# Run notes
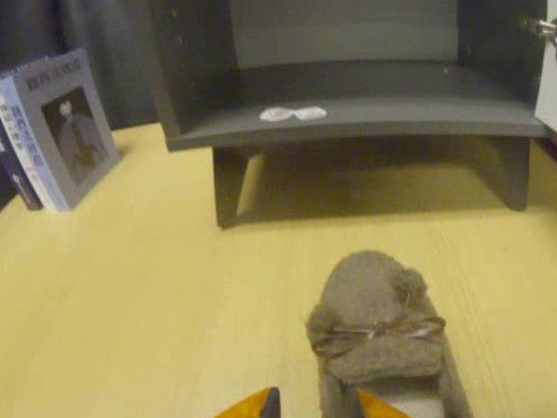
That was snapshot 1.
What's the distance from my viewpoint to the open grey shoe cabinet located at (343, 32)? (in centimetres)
~52.1 centimeters
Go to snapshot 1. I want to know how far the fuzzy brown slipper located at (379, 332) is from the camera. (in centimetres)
~17.5 centimeters
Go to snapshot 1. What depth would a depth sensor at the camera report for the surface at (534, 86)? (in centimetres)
~28.9 centimeters
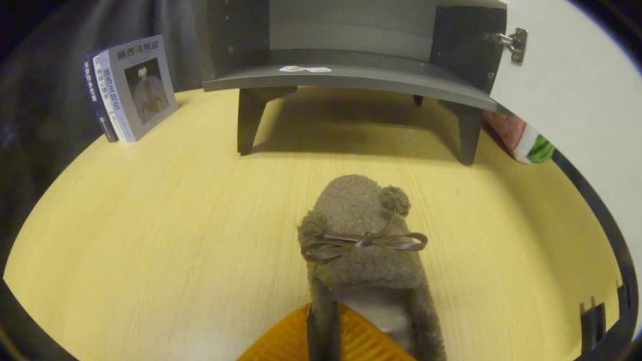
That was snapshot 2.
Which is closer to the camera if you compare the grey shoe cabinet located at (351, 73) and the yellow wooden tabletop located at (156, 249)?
the yellow wooden tabletop
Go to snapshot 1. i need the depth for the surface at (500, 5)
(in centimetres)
~32.0 centimeters
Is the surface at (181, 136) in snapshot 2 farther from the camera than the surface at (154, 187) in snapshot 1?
no
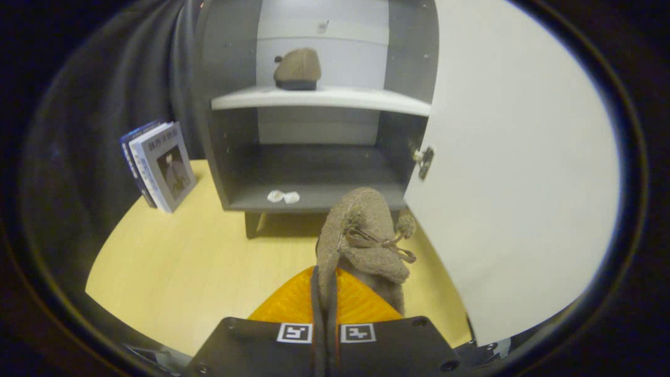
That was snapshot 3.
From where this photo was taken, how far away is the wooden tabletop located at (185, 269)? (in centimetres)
~31.1 centimeters
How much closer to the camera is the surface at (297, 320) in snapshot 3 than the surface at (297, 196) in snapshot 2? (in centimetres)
19.6 centimeters
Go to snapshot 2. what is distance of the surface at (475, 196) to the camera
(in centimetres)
~28.2 centimeters
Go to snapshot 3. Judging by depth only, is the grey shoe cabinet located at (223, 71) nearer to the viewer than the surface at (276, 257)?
yes
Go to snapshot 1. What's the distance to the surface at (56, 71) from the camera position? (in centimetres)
~43.8 centimeters
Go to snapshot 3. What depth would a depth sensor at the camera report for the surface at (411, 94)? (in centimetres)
~34.9 centimeters
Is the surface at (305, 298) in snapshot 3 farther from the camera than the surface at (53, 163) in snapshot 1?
no
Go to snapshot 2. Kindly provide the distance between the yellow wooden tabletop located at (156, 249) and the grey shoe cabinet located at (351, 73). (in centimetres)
~29.6 centimeters
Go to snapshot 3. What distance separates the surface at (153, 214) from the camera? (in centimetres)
~41.9 centimeters
